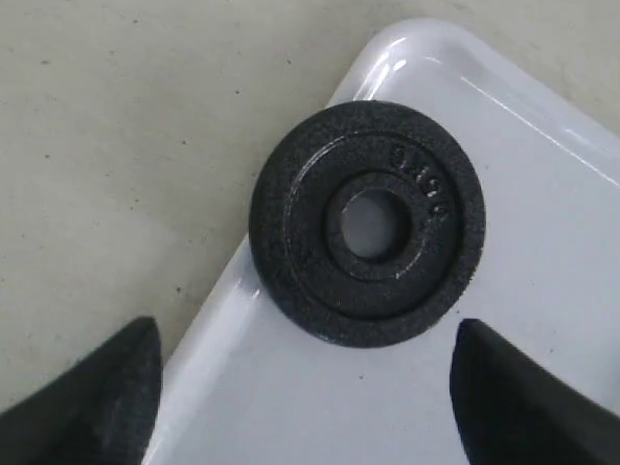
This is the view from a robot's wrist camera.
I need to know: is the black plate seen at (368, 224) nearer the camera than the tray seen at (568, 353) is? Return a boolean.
True

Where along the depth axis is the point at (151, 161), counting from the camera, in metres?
0.195 metres or so.

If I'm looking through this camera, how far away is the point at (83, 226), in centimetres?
Somewhere near 19.1 centimetres.

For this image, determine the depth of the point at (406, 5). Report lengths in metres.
I'd say 0.208 metres.

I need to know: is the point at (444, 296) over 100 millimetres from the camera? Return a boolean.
True

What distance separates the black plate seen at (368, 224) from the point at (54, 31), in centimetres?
About 13.5 centimetres apart.

